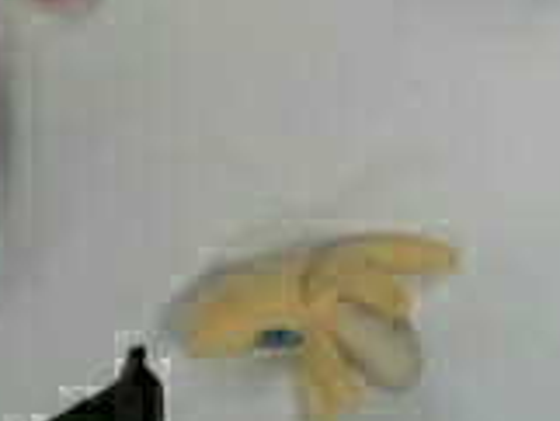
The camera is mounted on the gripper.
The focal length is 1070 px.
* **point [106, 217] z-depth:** 50 cm
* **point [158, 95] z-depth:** 50 cm
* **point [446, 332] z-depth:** 51 cm
